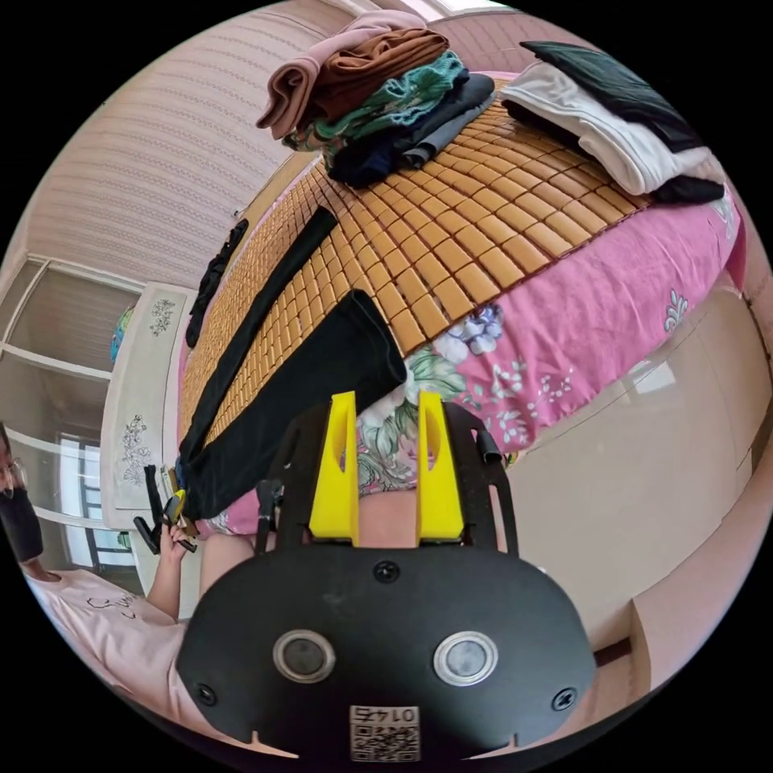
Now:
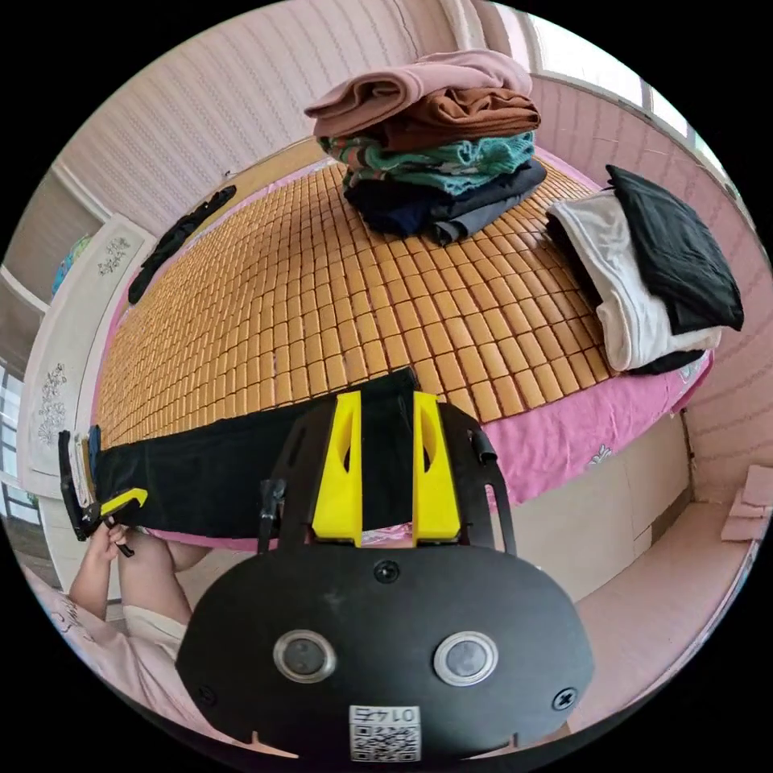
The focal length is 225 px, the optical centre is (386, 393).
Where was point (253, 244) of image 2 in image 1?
[271, 250]
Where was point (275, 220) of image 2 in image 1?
[283, 224]
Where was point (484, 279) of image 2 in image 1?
[464, 173]
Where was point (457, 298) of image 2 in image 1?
[443, 197]
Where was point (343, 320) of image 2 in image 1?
[347, 262]
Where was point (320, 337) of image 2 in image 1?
[331, 285]
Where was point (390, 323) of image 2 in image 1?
[386, 243]
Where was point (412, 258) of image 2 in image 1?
[395, 189]
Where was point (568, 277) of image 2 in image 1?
[548, 143]
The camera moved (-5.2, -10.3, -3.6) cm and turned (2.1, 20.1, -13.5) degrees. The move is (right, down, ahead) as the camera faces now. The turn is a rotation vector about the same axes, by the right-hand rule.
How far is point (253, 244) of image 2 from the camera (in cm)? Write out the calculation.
Same point in image 1: (271, 250)
Lens distortion: too large to triangulate
Depth by eye ≈ 47.3 cm
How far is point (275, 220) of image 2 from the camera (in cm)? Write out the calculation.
Same point in image 1: (283, 224)
Lens distortion: too large to triangulate
Depth by eye ≈ 48.9 cm
